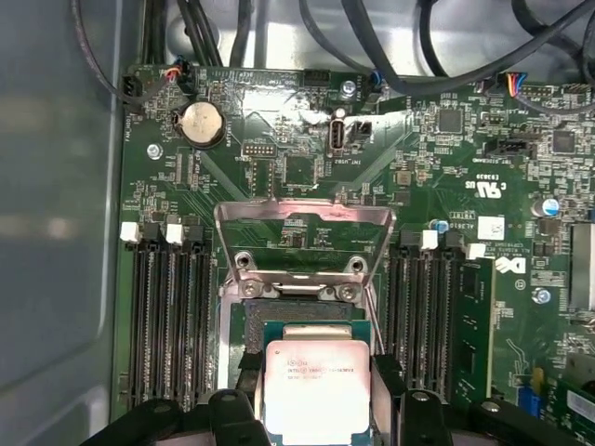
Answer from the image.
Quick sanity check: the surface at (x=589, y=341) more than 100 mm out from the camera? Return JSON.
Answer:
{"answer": true}
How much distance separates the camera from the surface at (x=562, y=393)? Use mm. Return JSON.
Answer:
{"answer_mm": 157}
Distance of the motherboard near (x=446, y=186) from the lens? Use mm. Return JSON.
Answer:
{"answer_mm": 184}
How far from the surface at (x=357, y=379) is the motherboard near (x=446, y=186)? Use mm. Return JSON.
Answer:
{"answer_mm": 104}
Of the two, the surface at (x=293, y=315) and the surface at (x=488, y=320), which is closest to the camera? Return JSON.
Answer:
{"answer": "surface at (x=488, y=320)"}
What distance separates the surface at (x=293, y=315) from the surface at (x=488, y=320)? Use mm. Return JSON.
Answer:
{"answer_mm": 85}
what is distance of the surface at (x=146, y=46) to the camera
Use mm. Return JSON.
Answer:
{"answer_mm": 197}
